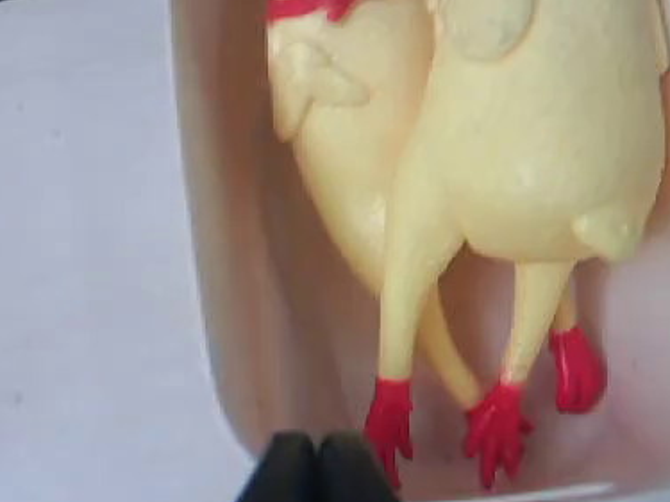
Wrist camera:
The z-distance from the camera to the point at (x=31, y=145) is 44 centimeters.
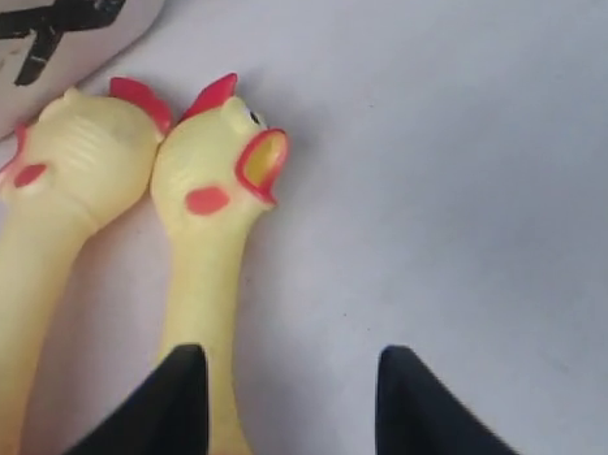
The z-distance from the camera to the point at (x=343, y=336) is 26 centimeters.
